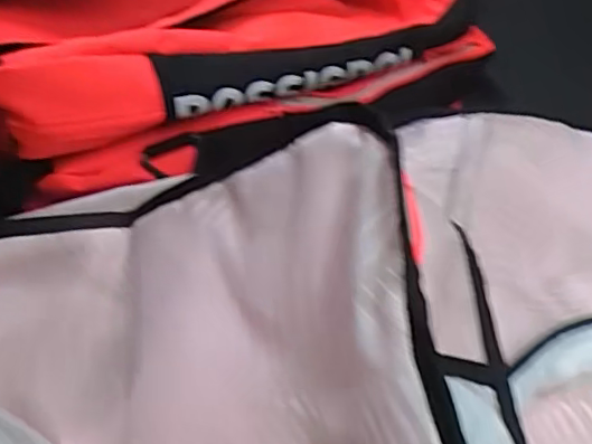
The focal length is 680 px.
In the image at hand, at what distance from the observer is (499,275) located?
41.3 cm

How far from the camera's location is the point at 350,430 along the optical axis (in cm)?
30.8

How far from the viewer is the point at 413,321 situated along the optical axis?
284 millimetres

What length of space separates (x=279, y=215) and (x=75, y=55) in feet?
0.704

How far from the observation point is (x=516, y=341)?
1.267ft

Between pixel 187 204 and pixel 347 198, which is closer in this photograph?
pixel 347 198

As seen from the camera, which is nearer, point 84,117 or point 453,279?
point 453,279

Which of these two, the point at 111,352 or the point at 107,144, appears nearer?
the point at 111,352

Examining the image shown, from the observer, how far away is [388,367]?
0.287 m

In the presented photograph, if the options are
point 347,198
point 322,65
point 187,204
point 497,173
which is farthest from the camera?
point 322,65

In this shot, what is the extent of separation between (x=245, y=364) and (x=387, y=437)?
0.105 m

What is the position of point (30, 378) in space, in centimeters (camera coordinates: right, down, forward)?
(-15.9, 9.4, 41.0)

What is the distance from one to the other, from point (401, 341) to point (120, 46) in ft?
1.089

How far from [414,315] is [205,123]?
0.296 meters

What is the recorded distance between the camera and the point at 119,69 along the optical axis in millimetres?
483

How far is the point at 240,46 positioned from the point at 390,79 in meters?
0.150

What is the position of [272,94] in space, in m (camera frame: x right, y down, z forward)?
(-0.019, -0.103, 0.543)

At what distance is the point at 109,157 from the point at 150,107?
0.052 meters

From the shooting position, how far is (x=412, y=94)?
643 mm

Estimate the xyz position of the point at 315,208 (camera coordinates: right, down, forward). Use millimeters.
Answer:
(10, -7, 355)

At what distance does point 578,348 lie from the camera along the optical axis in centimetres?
39.4

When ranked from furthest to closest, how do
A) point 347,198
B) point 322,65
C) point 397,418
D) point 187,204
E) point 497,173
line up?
point 322,65
point 497,173
point 187,204
point 347,198
point 397,418

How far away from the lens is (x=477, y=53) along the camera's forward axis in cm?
66.8
